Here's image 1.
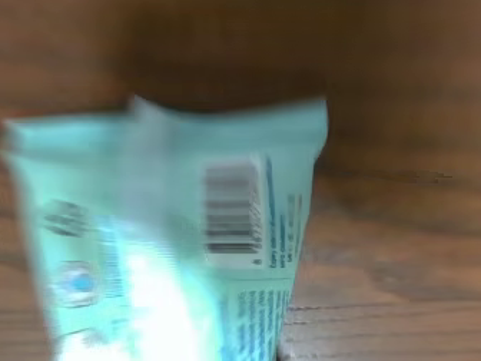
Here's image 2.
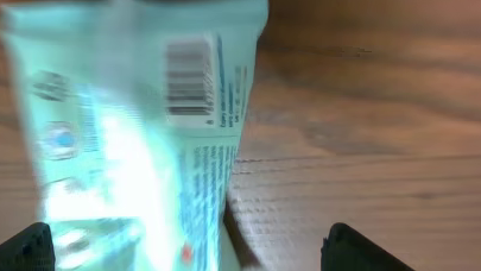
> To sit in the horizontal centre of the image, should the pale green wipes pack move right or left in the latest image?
right
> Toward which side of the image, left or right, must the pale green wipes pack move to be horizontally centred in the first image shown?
right
